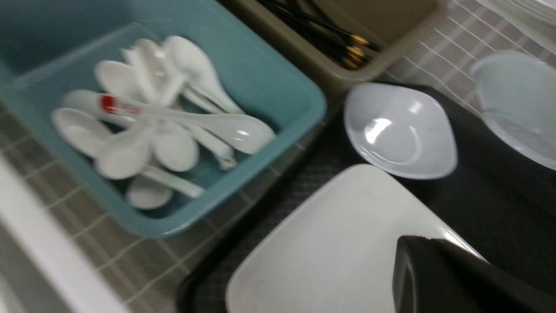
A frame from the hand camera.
What depth would a depth sensor at the camera report for point (459, 116), in cm? A rough figure will do.
About 48 cm from the camera.
What depth would a depth sensor at the camera report for point (267, 101), in cm? A rough figure will do.
About 43 cm from the camera.
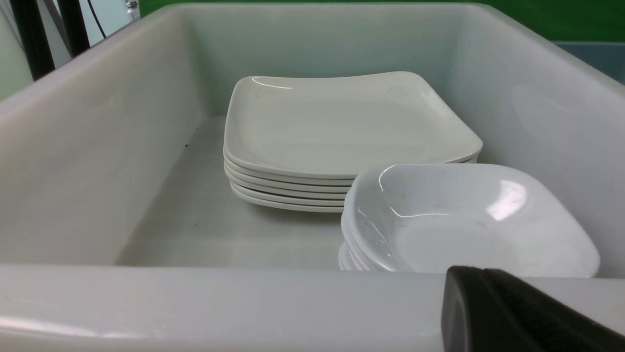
What depth would a depth sensor at the camera report for point (179, 217), in cm? A rough figure will do.
About 40 cm from the camera.
What depth would a depth sensor at the camera report for point (192, 114), in cm? A rough figure will do.
About 55 cm from the camera.
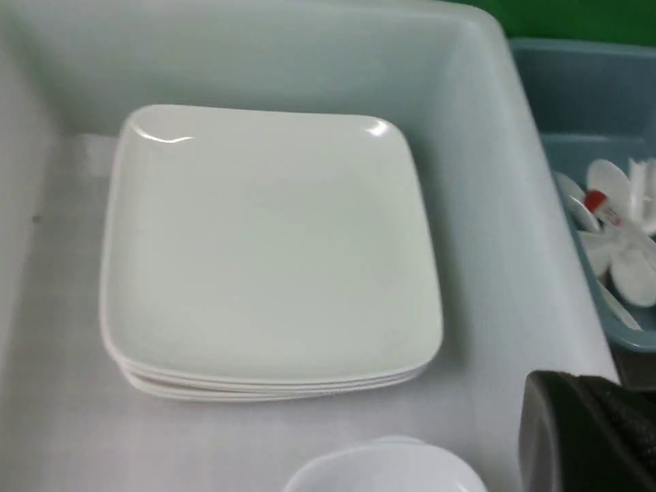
What depth would a depth sensor at the camera report for point (359, 332), in cm? A rough figure will do.
About 43 cm from the camera.
What depth would a depth sensor at the camera report for point (139, 470), in cm? A rough figure will do.
About 41 cm from the camera.
